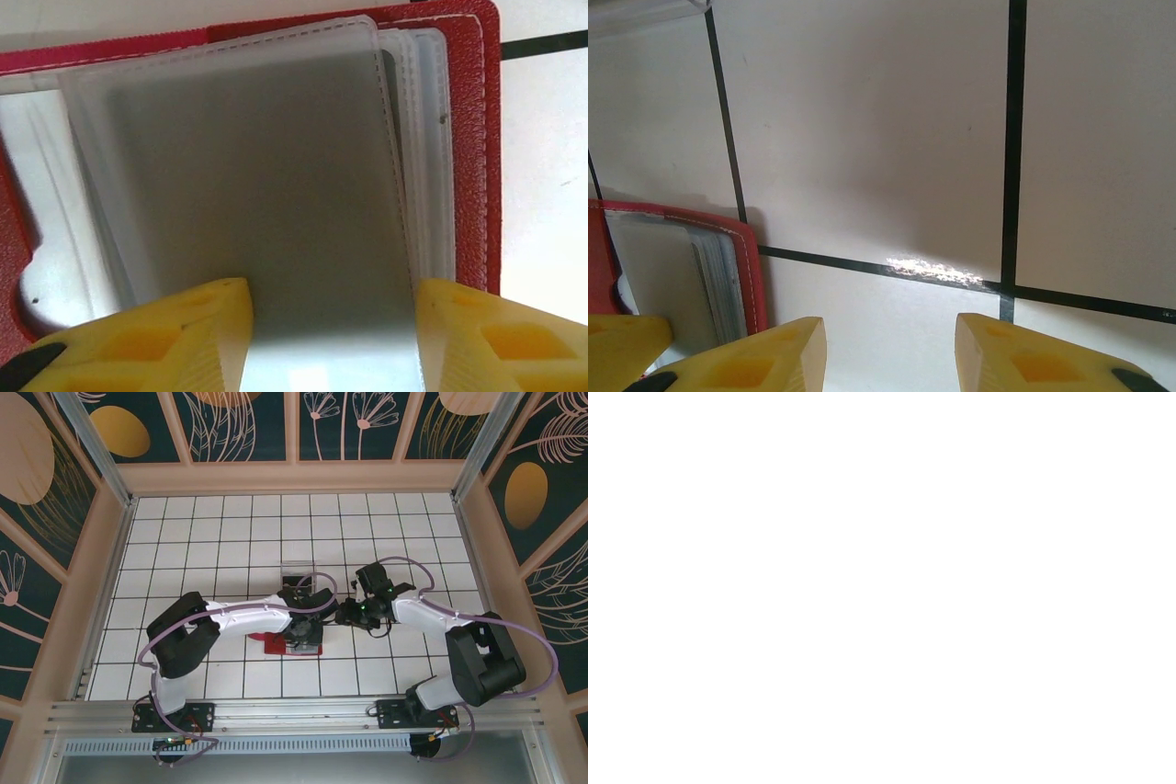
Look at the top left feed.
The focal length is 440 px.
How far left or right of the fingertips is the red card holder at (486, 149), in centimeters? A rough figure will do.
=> Right 3 centimeters
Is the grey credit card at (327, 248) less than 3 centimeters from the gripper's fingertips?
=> Yes
